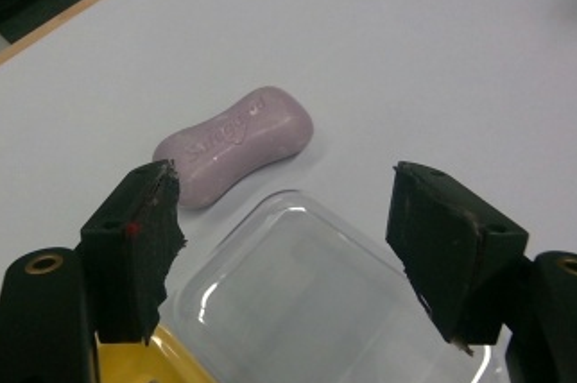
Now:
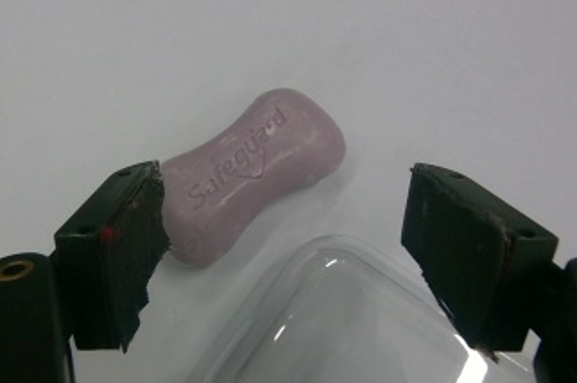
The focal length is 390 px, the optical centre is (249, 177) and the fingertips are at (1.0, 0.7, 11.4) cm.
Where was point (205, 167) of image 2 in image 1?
[201, 135]
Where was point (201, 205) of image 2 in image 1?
[195, 160]
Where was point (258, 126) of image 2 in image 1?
[245, 109]
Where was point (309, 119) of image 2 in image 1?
[284, 107]
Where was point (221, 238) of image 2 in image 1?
[208, 186]
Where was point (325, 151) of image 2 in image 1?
[295, 130]
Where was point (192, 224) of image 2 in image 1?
[187, 173]
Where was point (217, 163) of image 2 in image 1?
[211, 133]
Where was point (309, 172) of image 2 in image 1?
[280, 144]
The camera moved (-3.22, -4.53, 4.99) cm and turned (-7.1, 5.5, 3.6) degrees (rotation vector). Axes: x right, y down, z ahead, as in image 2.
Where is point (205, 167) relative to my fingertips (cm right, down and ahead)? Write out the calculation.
Match in image 1: (201, 135)
Lens distortion: small
Without the rotation = (201, 135) rotated by (7.1, -5.5, -3.6) degrees = (157, 88)
Disparity in y = 88 - 167 = -79 px
Pixels from centre = 88 - 177 = -89 px
Depth = (focal length · move down - pixels from centre · move ahead) / disparity = (390 · (-4.53) - (-89) · 4.99) / (-79) = (-1766.7 - (-444.11)) / (-79) = -1322.59 / (-79) = 16.7 cm
Right of the camera = (x - centre x) · depth / focal length = (205 - 249) · 16.7 / 390 = -1.9 cm
Down from the camera = (y - centre y) · depth / focal length = (167 - 177) · 16.7 / 390 = -0.4 cm
Offset = (right, down, depth) - fingertips = (-1.9, -0.4, 16.7) - (1.0, 0.7, 11.4) = (-2.9, -1.1, 5.3) cm
Between the fingers? no
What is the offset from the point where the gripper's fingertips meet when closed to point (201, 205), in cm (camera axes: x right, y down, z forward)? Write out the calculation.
Match in image 1: (195, 160)
Lens distortion: small
Without the rotation = (195, 160) rotated by (7.1, -5.5, -3.6) degrees = (153, 115)
Disparity in y = 115 - 205 = -90 px
Pixels from centre = 115 - 177 = -62 px
Depth = (focal length · move down - pixels from centre · move ahead) / disparity = (390 · (-4.53) - (-62) · 4.99) / (-90) = (-1766.7 - (-309.38)) / (-90) = -1457.32 / (-90) = 16.2 cm
Right of the camera = (x - centre x) · depth / focal length = (201 - 249) · 16.2 / 390 = -2.0 cm
Down from the camera = (y - centre y) · depth / focal length = (205 - 177) · 16.2 / 390 = 1.2 cm
Offset = (right, down, depth) - fingertips = (-2.0, 1.2, 16.2) - (1.0, 0.7, 11.4) = (-3.0, 0.5, 4.8) cm
Between the fingers? no
